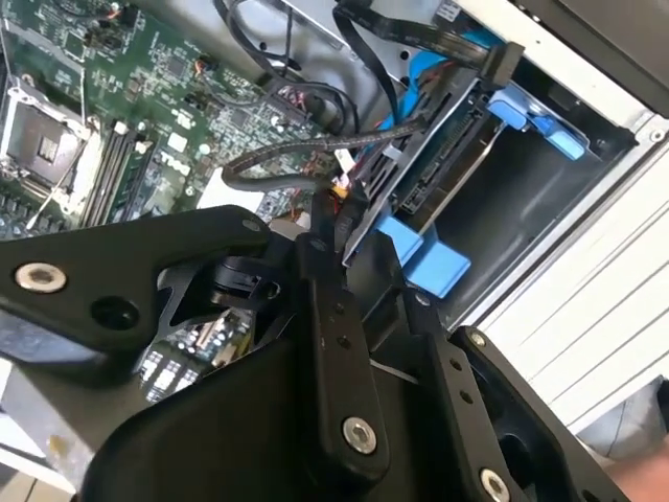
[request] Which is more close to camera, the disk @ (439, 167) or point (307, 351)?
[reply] point (307, 351)
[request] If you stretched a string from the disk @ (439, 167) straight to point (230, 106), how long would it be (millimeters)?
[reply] 198
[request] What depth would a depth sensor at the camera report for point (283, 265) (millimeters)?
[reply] 115
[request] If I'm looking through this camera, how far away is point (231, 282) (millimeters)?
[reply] 111
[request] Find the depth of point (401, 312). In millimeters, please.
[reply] 119
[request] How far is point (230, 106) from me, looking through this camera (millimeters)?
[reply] 321
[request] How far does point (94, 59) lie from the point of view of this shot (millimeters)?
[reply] 323
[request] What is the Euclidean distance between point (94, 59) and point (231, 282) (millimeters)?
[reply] 310
